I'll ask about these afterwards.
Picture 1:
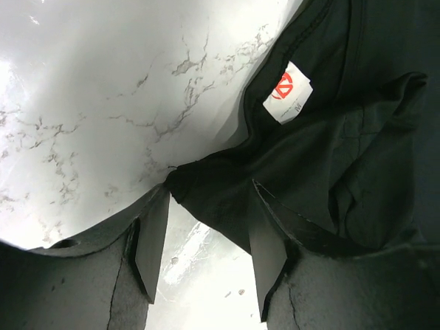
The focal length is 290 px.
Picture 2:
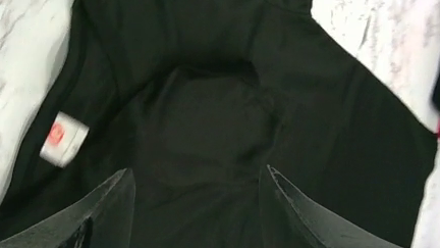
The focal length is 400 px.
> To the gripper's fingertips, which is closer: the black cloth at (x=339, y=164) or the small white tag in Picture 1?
small white tag
